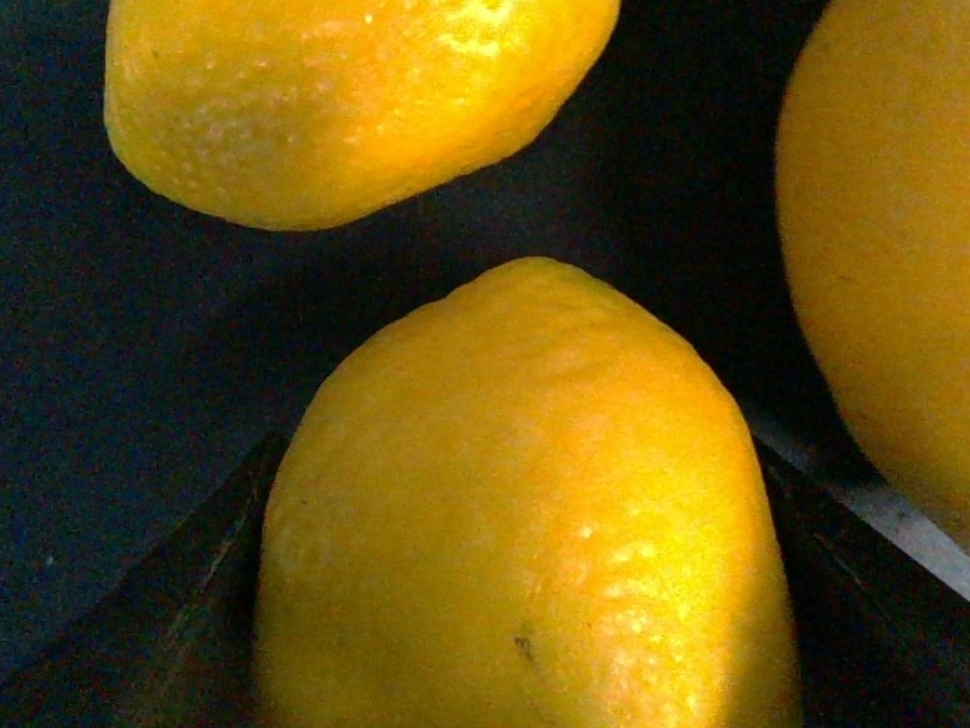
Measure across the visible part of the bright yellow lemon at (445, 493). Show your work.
Physical size ≈ 5.3 cm
Opposite edges: (272, 493), (765, 493)
Size in pixels = 765 - 272 = 493 px
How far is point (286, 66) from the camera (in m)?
0.08
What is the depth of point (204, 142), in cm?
9.0
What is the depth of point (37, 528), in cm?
14.3
